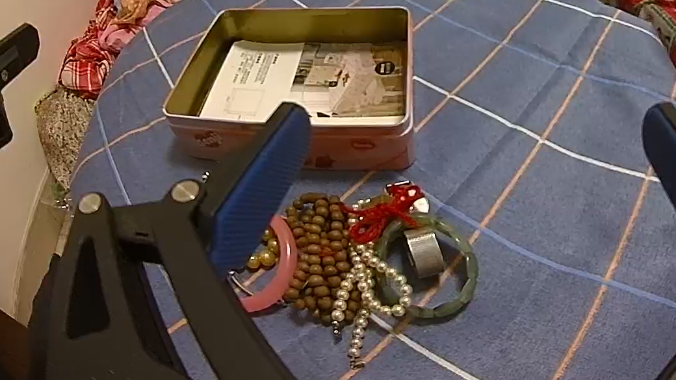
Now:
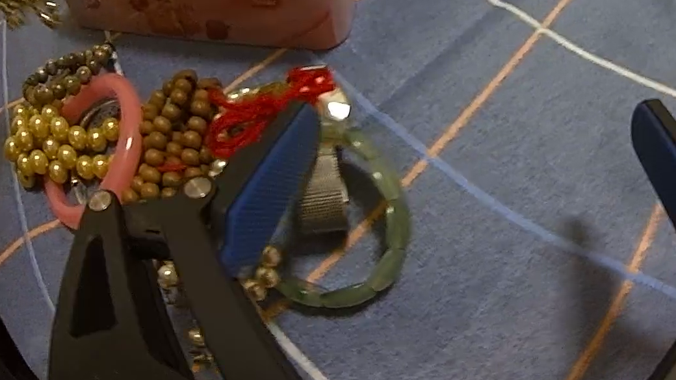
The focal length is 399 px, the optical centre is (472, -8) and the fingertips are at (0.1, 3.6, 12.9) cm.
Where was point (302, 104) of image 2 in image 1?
[406, 207]
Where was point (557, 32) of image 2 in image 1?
[552, 141]
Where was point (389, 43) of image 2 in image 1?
[443, 162]
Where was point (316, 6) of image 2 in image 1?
[398, 146]
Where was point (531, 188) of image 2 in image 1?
[543, 240]
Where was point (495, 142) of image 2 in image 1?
[519, 216]
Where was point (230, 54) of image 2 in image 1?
[334, 176]
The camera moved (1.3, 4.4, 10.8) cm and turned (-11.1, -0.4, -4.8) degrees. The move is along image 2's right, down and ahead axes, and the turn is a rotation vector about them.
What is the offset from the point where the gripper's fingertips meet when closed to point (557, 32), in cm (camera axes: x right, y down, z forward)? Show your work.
Match in image 1: (552, 141)
Lens distortion: too large to triangulate
Depth by eye ≈ 20.6 cm
Right of the camera = (x - centre x) · depth / focal length = (557 - 472) · 20.6 / 399 = 4.4 cm
Down from the camera = (y - centre y) · depth / focal length = (32 - (-8)) · 20.6 / 399 = 2.1 cm
From the fingertips = (right, down, depth) - fingertips = (4.4, 2.1, 20.6) - (0.1, 3.6, 12.9) = (4.3, -1.5, 7.7) cm
Is that point where the fingertips would close? no
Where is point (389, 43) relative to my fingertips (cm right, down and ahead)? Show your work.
Match in image 1: (443, 162)
Lens distortion: small
With the camera's turn undone = (443, 162) rotated by (11.1, 0.4, 4.8) degrees = (437, 74)
Disparity in x = 437 - 389 = 48 px
Pixels from centre = 437 - 472 = -35 px
Depth = (focal length · move right - pixels from centre · move ahead) / disparity = (399 · 1.3 - (-35) · 10.8) / 48 = (518.7 - (-378)) / 48 = 896.7 / 48 = 18.7 cm
Right of the camera ≈ -4.0 cm
Down from the camera ≈ 2.5 cm
From the fingertips = (right, down, depth) - fingertips = (-4.0, 2.5, 18.7) - (0.1, 3.6, 12.9) = (-4.1, -1.1, 5.8) cm
Is that point where the fingertips would close? no
